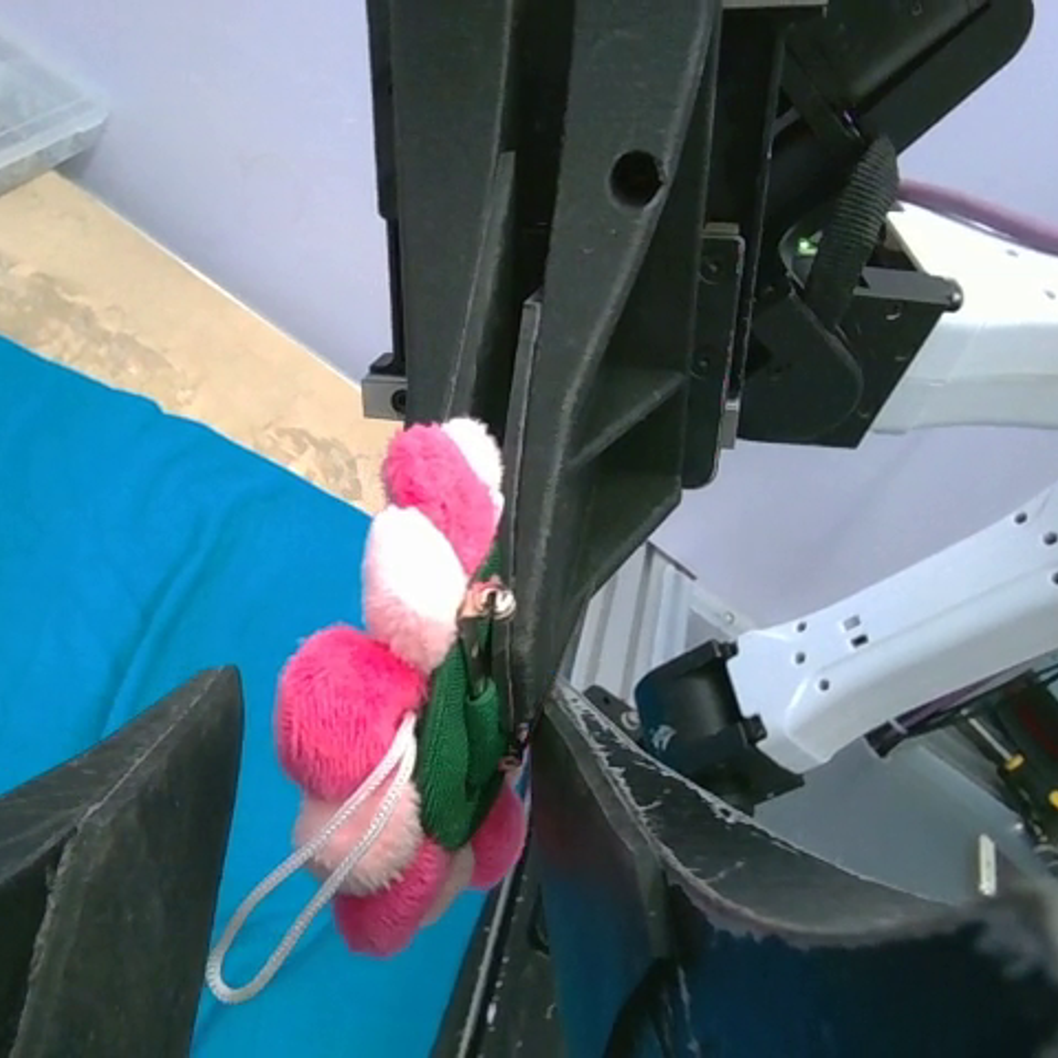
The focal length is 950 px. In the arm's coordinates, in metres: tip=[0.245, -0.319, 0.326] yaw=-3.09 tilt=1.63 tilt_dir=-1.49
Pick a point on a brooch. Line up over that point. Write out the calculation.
Brooch: pixel (400, 684)
Spot straight below the gripper: (384, 690)
Gap right in the image ≈ -0.013 m
Gap up in the image ≈ -0.024 m
Image right, in the arm's axes = (cos(yaw), sin(yaw)) = (cos(-3.09), sin(-3.09)) = (-0.999, -0.052)
Image up, in the arm's axes = (-sin(yaw), cos(yaw)) = (0.052, -0.999)
Move = gap right × image right + gap up × image up = -0.013 × (-0.999, -0.052) + (-0.024) × (0.052, -0.999) = (0.012, 0.025) m
New position = tip + move = (0.245, -0.319) + (0.012, 0.025) = (0.257, -0.294) m
Distance to move = √(0.012² + 0.025²) = 0.028 m
Lined up before the move (within 0.02 m)? 0.028 ≥ 0.02, so no
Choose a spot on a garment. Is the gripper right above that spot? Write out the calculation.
Garment: pixel (14, 574)
Spot straight below the gripper: (384, 690)
Gap right in the image ≈ -0.065 m
Gap up in the image ≈ 0.244 m
Image right, in the arm's axes = (cos(yaw), sin(yaw)) = (cos(-3.09), sin(-3.09)) = (-0.999, -0.052)
Image up, in the arm's axes = (-sin(yaw), cos(yaw)) = (0.052, -0.999)
Move = gap right × image right + gap up × image up = -0.065 × (-0.999, -0.052) + 0.244 × (0.052, -0.999) = (0.078, -0.240) m
New position = tip + move = (0.245, -0.319) + (0.078, -0.240) = (0.323, -0.559) m
Distance to move = √(0.078² + (-0.240)²) = 0.252 m
Lined up (within 0.02 m)? 0.252 ≥ 0.02, so no
